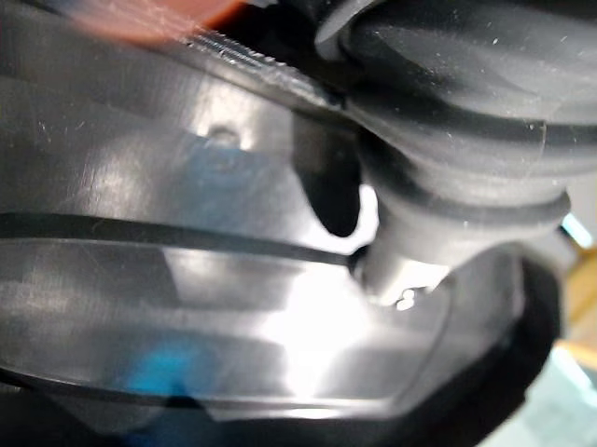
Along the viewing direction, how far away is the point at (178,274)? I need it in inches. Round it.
5 inches
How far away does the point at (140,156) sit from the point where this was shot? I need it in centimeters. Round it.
8 centimeters
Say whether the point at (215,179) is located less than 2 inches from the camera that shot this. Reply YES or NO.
NO
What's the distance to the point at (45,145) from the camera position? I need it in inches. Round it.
3 inches
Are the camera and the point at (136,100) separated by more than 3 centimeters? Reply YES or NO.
YES
